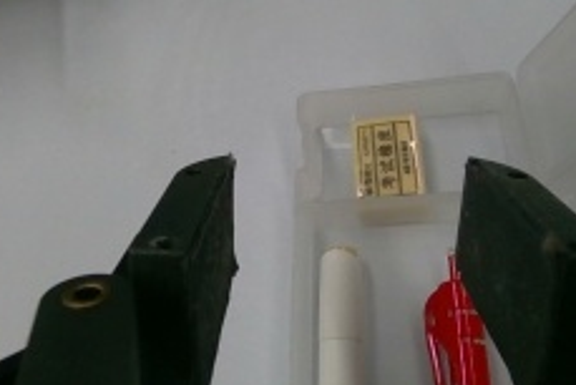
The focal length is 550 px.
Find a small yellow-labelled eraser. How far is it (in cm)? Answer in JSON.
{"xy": [386, 157], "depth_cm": 17.9}
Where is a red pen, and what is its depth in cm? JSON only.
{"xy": [459, 358], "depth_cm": 14.6}
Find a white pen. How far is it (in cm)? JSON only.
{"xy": [343, 348], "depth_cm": 15.4}
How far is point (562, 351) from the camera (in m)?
0.071
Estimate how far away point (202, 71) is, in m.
0.234
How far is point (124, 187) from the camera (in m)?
0.212
